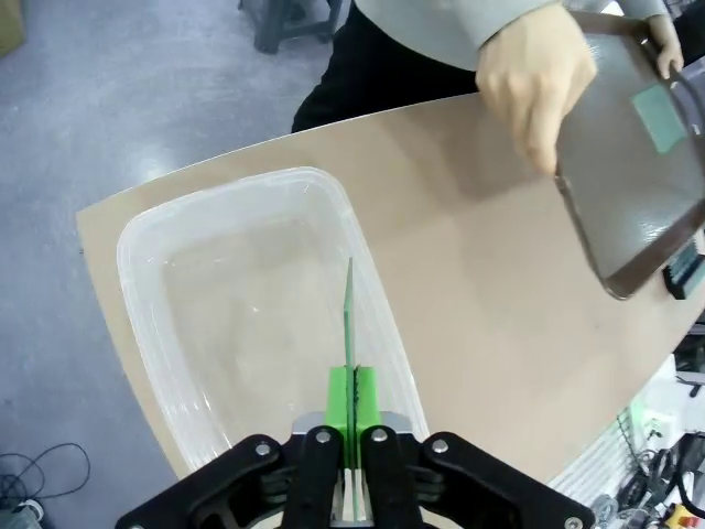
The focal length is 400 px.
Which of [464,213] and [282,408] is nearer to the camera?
[282,408]

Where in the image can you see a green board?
(349, 314)

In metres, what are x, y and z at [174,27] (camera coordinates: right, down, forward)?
(-0.696, -0.941, 1.235)

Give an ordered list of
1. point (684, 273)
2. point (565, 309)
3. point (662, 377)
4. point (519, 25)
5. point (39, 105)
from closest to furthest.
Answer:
point (519, 25) → point (565, 309) → point (684, 273) → point (662, 377) → point (39, 105)

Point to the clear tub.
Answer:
[136, 289]

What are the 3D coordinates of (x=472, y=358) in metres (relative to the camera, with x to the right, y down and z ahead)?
(0.150, 0.114, 0.482)

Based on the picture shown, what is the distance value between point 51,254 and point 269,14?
1100 millimetres

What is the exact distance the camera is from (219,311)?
397 mm

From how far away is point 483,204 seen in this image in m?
0.51

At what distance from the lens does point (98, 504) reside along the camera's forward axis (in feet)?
3.36

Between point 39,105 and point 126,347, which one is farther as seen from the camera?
point 39,105

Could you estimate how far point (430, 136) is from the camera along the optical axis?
0.49m

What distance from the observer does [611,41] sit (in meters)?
0.36

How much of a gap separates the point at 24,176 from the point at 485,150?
1.46 metres

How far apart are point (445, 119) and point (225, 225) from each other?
0.32 m

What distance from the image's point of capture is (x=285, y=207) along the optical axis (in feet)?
1.31

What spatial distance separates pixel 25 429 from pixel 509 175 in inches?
63.31

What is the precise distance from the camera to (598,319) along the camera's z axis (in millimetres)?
563

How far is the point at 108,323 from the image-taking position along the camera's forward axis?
0.36 meters
